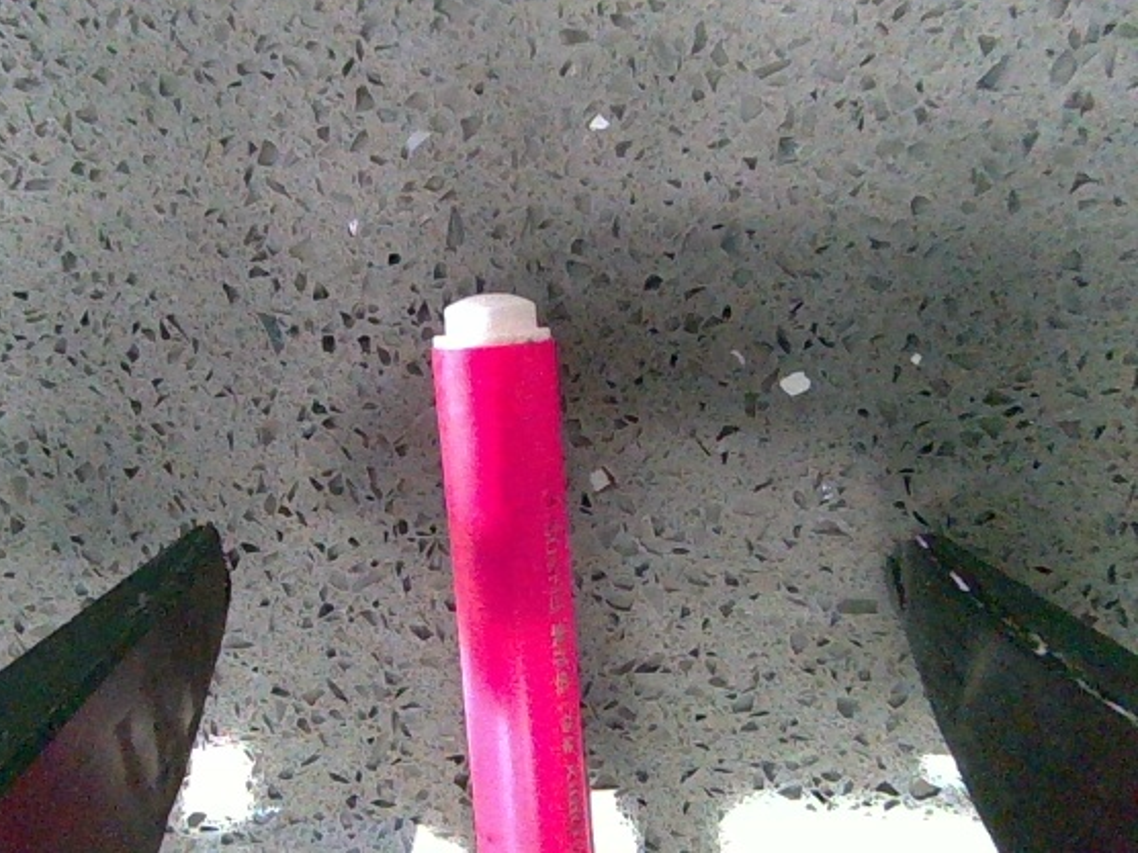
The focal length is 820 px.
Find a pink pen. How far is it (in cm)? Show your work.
Location: (494, 361)
Edge pixels: (455, 580), (569, 570)
Size in the image = sqrt((569 - 455)**2 + (580 - 570)**2) = 114 px
True size ~ 1.5 cm
Depth = focal length * true size / size in the image = 820 * 1.5 / 114 = 10.8 cm
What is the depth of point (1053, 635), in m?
0.077
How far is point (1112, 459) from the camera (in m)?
0.101
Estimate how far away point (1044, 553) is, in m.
0.103
